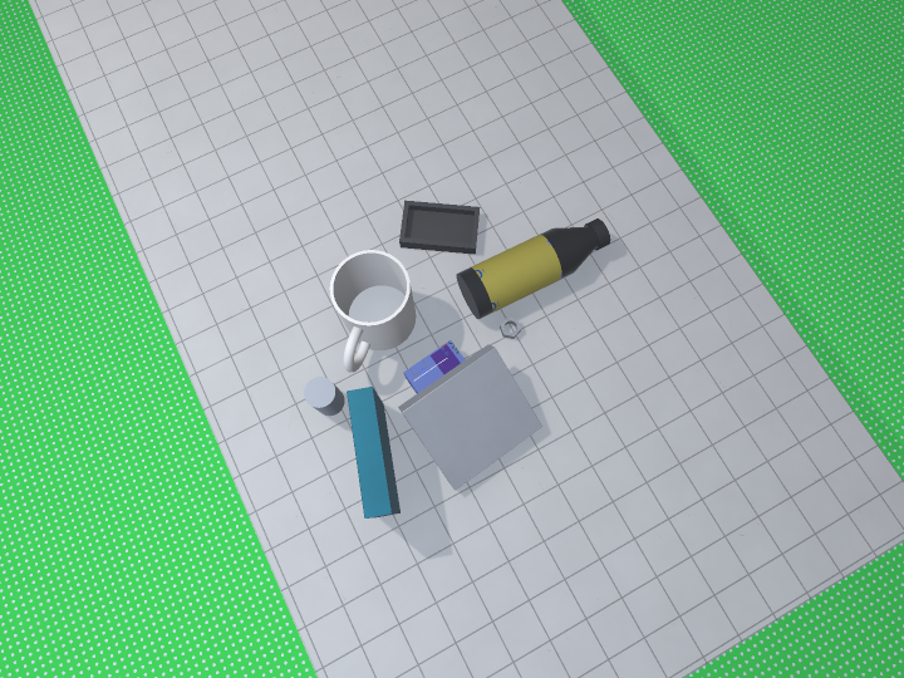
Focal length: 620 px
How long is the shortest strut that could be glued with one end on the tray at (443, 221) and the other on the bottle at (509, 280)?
2.2 centimetres
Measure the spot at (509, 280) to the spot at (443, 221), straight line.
11.6 centimetres
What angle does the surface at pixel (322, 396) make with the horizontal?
0 deg
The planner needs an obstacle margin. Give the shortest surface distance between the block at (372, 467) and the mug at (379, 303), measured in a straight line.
2.7 centimetres
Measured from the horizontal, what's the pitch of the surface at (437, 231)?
0 deg
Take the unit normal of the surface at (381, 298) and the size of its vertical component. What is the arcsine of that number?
90 deg
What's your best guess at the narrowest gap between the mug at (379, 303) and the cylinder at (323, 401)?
1.7 centimetres
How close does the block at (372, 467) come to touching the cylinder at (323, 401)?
1.8 centimetres
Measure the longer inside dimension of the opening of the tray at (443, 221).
7.1 centimetres
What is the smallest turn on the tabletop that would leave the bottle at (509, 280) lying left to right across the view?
27 deg
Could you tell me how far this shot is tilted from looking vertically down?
15 deg
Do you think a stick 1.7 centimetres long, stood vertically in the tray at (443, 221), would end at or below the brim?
No
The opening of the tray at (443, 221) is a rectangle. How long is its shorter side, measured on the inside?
3.8 centimetres
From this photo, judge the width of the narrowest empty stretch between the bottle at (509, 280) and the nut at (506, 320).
1.1 centimetres
